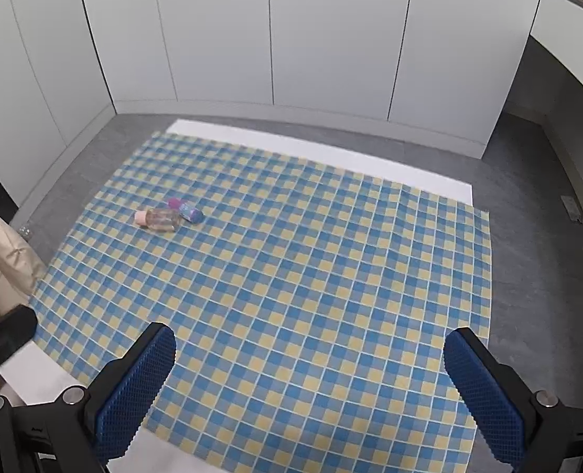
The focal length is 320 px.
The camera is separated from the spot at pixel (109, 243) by 39.2 cm.
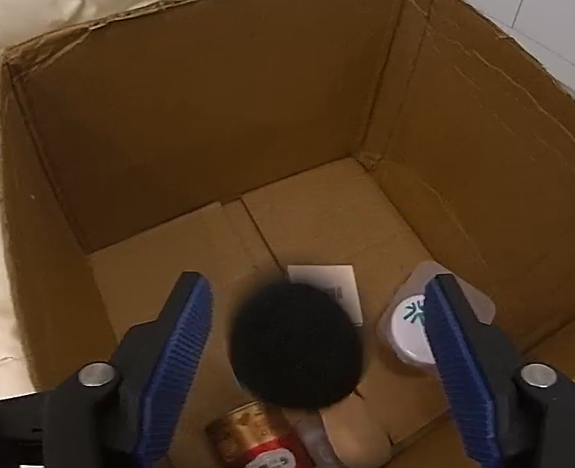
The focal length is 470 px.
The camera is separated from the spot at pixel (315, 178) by 45.5 cm.
